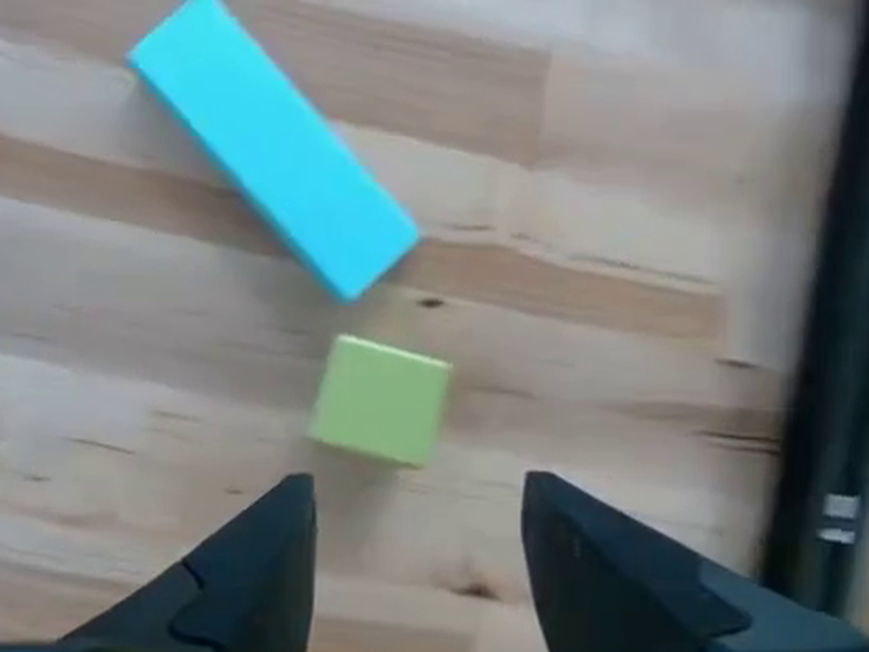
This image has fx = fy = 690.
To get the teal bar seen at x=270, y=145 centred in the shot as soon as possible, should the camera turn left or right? left
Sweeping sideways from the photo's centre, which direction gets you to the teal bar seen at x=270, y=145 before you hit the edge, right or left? left
